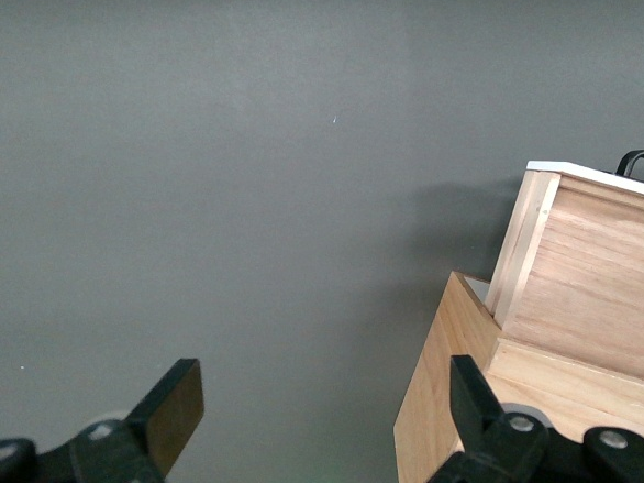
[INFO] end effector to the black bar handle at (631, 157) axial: 10 in
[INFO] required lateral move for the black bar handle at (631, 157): right
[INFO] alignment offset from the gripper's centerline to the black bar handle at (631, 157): right 11 in / up 4 in
